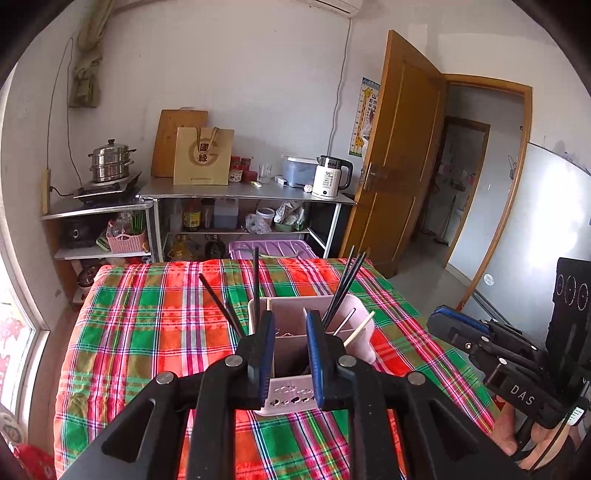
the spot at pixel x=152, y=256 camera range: 103 cm
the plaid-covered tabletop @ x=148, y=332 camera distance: 32 cm
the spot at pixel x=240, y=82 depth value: 110 cm
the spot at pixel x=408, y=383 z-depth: 7 cm
